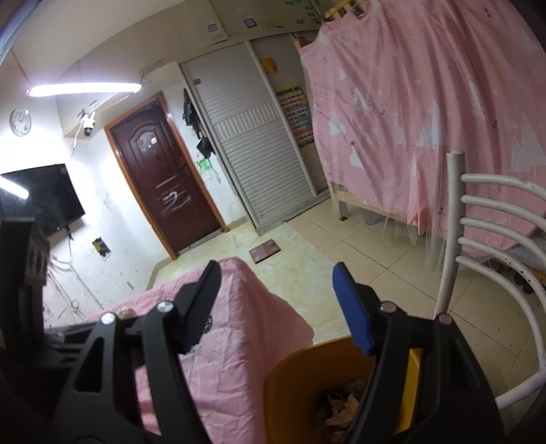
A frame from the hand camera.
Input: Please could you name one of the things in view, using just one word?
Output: Door
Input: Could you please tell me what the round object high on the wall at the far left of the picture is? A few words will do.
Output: A wall clock
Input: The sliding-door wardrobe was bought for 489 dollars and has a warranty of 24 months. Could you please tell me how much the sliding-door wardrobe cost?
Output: The sliding-door wardrobe cost 489 dollars.
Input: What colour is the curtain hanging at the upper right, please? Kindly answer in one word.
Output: Pink
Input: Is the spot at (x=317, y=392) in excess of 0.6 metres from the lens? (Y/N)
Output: N
